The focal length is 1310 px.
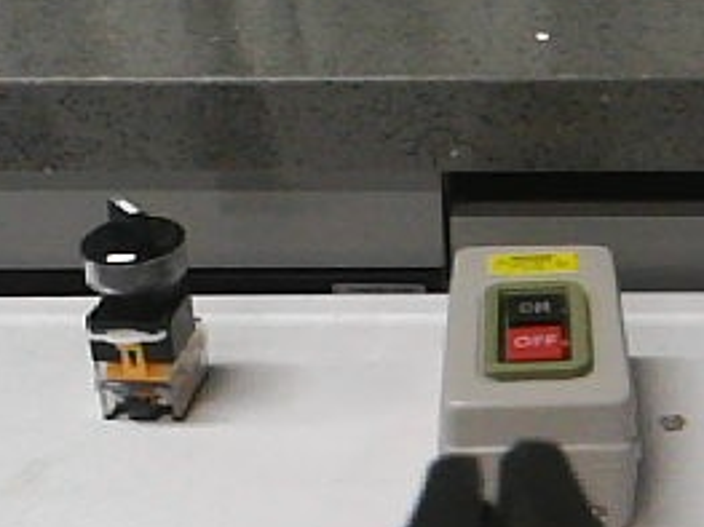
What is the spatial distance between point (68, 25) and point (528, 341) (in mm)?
281

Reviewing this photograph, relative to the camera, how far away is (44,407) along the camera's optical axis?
19.30 inches

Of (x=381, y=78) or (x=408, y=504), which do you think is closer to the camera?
(x=408, y=504)

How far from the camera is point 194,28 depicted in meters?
0.570

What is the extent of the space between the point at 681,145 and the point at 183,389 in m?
0.205

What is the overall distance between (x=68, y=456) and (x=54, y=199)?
12.7cm

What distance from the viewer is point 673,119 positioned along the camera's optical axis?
48.8cm

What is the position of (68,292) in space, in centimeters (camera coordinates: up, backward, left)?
(-1.2, -57.4, 11.9)

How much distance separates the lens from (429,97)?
19.59 inches

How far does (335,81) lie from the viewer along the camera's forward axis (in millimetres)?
500

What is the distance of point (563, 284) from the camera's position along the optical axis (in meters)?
0.434

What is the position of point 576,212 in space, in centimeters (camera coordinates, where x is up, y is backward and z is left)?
(2.0, -52.6, -9.1)

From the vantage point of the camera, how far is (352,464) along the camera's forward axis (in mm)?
445

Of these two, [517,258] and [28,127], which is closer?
[517,258]

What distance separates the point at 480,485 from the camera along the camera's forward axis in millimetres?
104

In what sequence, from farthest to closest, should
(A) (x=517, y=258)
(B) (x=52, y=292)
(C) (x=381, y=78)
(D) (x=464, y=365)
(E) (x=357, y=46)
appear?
1. (B) (x=52, y=292)
2. (E) (x=357, y=46)
3. (C) (x=381, y=78)
4. (A) (x=517, y=258)
5. (D) (x=464, y=365)

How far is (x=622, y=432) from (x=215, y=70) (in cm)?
22.6

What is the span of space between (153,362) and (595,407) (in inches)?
6.36

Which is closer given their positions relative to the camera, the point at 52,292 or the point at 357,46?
the point at 357,46

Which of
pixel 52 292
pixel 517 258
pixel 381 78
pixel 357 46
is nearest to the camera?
pixel 517 258

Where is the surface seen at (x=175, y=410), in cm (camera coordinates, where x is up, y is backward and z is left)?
(-5.1, -47.3, 6.1)

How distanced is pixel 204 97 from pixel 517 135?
121 mm

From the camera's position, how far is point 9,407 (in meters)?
0.492
